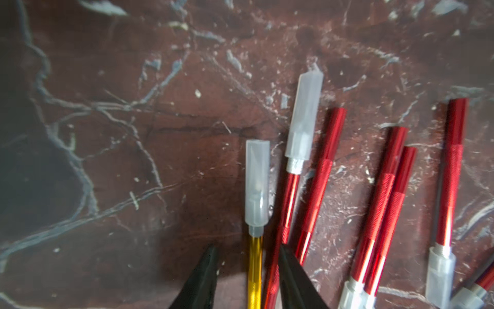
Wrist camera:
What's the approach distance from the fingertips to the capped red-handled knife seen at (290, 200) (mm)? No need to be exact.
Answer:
approx. 11 mm
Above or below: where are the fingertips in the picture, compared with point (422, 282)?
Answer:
above
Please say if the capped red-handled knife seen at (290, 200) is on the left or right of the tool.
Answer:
right
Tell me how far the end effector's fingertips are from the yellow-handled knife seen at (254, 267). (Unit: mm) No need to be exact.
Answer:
approx. 10 mm
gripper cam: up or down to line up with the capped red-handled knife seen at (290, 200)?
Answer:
up
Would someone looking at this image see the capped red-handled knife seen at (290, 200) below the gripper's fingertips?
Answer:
no
